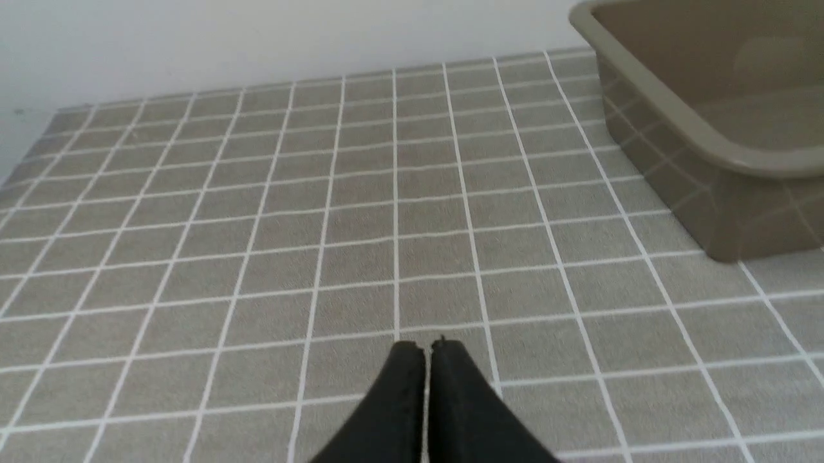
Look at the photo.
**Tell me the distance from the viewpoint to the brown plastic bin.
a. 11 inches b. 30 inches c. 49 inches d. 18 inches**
d.

